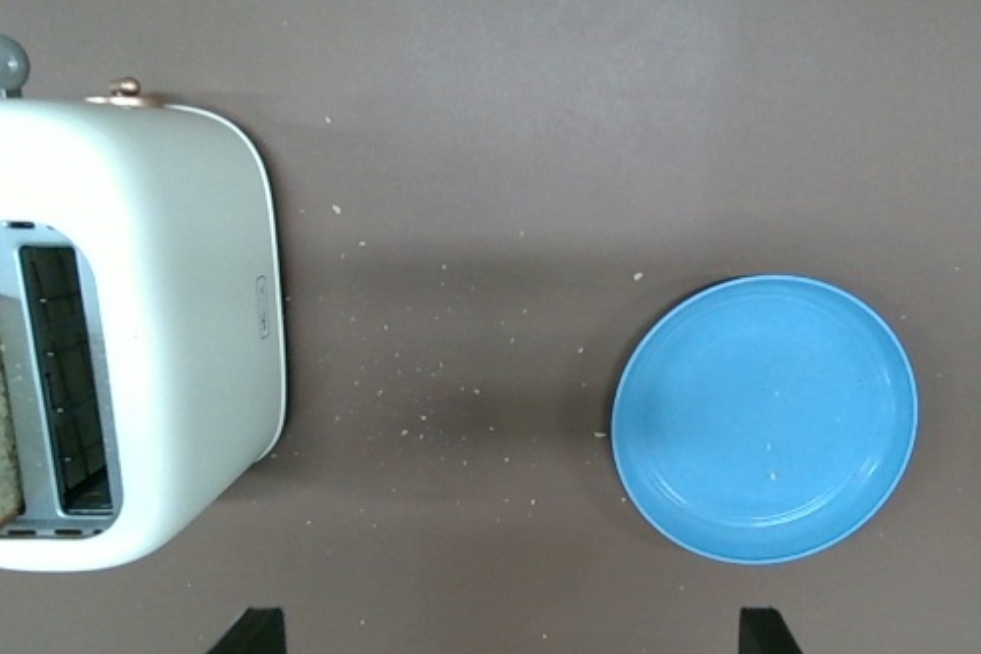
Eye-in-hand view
A crop window starts centred on the image; to move it farther from the blue plate at column 765, row 405, should it slide left or right? -> Left.
Reading the photo right to left like a line of Arabic text, do you come to the toaster after or before the photo's centre? -> After.
